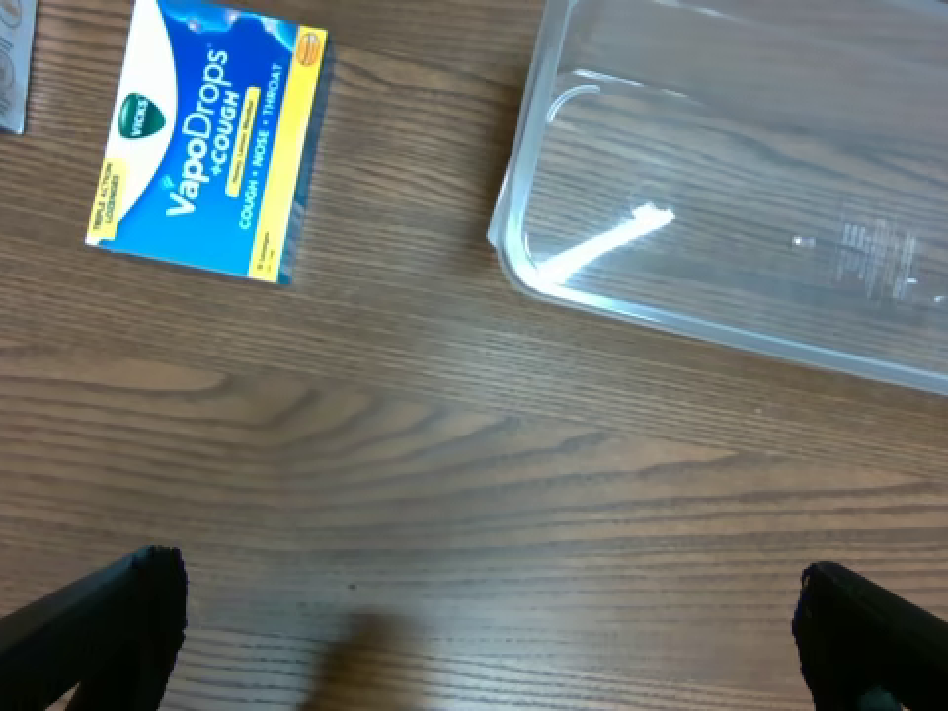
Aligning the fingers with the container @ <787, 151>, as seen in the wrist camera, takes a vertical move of 24 millimeters up.
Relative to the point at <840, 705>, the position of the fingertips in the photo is higher.
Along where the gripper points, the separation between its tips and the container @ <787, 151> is 267 millimeters.
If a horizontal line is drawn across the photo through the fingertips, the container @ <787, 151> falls above it.
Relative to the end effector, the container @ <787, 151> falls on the right.
